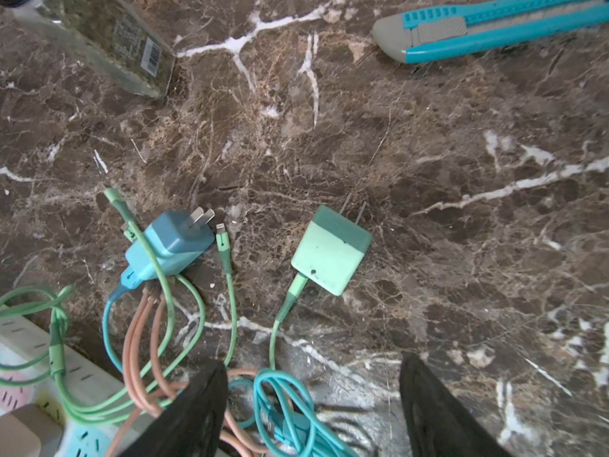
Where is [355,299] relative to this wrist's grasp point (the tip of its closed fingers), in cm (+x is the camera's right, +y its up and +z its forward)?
(3.5, 0.1, 9.3)

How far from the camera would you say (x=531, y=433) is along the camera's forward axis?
6.17 inches

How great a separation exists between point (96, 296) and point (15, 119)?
0.20 m

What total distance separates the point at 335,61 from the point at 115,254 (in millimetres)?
245

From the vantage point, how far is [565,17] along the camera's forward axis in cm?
15.2

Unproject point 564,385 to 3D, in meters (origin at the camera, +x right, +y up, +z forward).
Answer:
(0.162, -0.092, 0.154)

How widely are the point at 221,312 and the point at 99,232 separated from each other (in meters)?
0.14

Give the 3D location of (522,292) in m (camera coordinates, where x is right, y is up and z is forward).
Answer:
(0.142, -0.039, 0.161)

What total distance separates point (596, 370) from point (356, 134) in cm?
20.7

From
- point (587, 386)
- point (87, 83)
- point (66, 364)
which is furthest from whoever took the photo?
point (87, 83)

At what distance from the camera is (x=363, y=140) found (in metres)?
0.19

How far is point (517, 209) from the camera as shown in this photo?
0.16 meters

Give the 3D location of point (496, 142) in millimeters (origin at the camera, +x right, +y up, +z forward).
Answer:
(131, 55, 168)

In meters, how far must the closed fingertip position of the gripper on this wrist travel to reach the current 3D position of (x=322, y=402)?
0.12

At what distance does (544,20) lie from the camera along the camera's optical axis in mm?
155

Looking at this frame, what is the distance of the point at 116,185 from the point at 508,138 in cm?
31.9

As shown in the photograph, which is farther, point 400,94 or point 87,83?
point 87,83

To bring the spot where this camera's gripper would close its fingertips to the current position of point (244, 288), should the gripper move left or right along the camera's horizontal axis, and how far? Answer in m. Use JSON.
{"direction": "left", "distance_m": 0.050}

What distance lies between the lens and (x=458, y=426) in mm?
61

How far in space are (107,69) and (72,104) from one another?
0.10 m

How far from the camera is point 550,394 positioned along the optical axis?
155 mm

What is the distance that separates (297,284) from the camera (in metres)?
0.18

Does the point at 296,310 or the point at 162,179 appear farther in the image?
the point at 162,179

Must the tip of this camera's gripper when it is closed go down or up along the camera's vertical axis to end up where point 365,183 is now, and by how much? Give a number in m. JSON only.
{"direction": "up", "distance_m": 0.081}

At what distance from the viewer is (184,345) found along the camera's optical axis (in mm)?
219

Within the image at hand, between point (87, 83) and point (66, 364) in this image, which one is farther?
point (87, 83)

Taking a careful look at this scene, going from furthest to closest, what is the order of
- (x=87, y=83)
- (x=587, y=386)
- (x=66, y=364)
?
(x=87, y=83), (x=66, y=364), (x=587, y=386)
